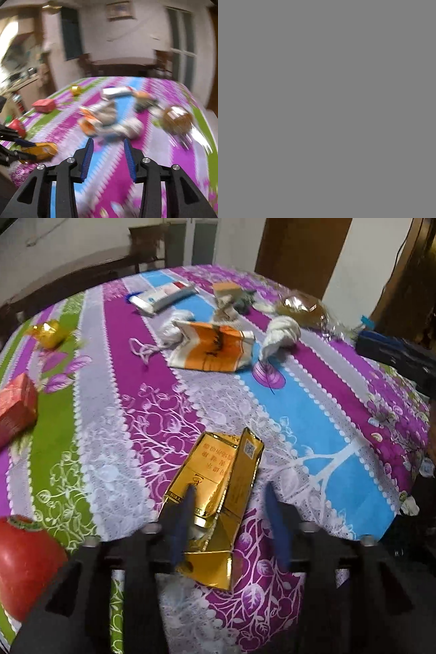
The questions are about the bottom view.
I wonder if the crumpled gold carton @ (219, 486) is further away from the camera than the white packet @ (162, 297). Nope
Tell me the distance from the viewpoint to the spot at (250, 559). Give it in inches. Round it. Answer in a sentence. In this image, the depth of the spot at (250, 559) is roughly 5in.
Depth reading at the spot at (282, 588) in inches? Round it. Answer in a sentence. The image puts the spot at (282, 588) at a depth of 4in.
